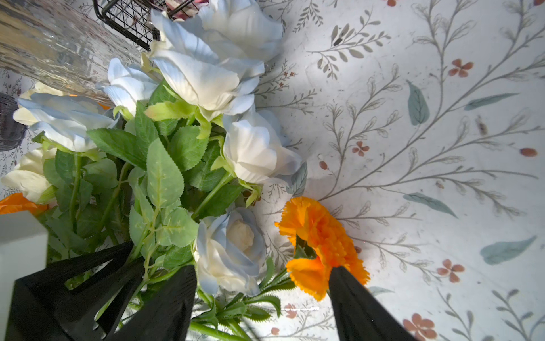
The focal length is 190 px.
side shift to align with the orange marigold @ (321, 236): 3.9 centimetres to the right.
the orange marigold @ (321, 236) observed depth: 13.2 centimetres.
